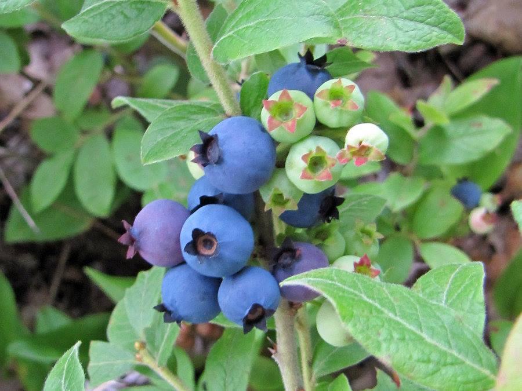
The breadth of the ripe blue blueberry at (x=236, y=155) is about 10 mm.
To fit around the berry cluster at branch tip at (x=284, y=188), the fingers should spread 30 mm.
The estimated depth of the star-shaped calyx on berry at (x=339, y=96) from the camera is 113 mm.
The z-distance from the camera to the berry cluster at branch tip at (x=284, y=188) is 114 mm.
